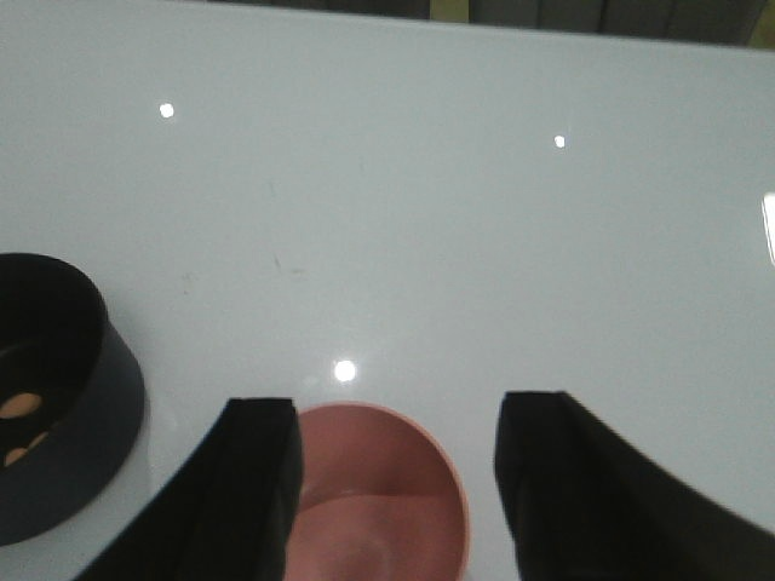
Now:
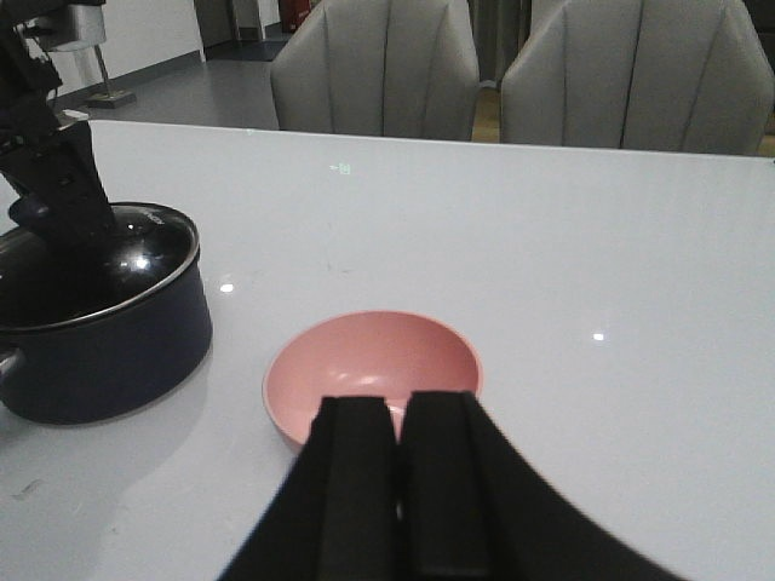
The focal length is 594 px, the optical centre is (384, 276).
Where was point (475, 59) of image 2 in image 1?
out of view
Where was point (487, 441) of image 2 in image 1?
on the gripper
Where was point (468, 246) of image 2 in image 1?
[440, 219]
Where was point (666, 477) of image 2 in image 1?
out of view
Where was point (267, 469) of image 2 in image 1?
out of view
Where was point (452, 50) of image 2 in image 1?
out of view
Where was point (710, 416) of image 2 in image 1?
hidden
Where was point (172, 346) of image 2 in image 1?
[96, 450]
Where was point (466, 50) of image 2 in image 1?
out of view
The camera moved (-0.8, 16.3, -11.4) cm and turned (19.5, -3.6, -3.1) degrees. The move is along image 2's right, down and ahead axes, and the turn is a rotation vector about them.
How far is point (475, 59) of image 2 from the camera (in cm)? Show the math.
Same point in image 1: out of view, so can't triangulate
Depth: about 120.6 cm
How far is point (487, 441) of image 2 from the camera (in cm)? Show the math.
Same point in image 1: it moves with the camera, so can't triangulate
Depth: about 9.4 cm
